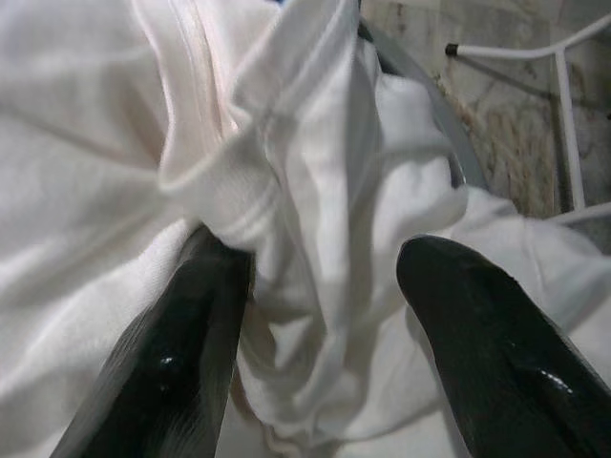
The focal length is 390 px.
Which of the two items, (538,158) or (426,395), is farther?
(538,158)

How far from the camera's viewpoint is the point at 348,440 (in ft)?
0.383

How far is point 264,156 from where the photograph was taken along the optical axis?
3.47 inches

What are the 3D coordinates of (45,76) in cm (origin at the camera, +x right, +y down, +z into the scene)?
(-5.7, -3.4, 8.4)

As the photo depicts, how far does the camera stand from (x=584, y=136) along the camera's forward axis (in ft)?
2.980

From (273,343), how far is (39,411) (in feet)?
0.164

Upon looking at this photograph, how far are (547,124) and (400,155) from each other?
0.979 meters

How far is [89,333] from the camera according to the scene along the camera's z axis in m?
0.082

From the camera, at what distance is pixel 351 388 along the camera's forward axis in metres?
0.111

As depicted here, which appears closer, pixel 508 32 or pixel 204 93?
pixel 204 93

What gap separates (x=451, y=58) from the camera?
0.902 meters

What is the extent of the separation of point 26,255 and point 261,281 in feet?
0.165

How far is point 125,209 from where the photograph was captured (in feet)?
0.292

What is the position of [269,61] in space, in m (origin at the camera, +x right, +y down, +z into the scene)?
(-0.008, -0.037, 0.086)

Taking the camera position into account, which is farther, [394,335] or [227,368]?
[394,335]

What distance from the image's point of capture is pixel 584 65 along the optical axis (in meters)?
0.964

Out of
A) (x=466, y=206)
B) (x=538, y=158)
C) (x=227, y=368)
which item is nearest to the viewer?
(x=227, y=368)

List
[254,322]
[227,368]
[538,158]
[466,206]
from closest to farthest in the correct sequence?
1. [227,368]
2. [254,322]
3. [466,206]
4. [538,158]

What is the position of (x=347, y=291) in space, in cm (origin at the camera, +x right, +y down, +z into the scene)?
(1.0, 1.6, 10.1)

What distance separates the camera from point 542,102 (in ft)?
3.047

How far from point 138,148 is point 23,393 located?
2.24 inches

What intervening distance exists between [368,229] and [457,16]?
103.8 centimetres

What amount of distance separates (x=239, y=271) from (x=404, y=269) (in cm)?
4.6
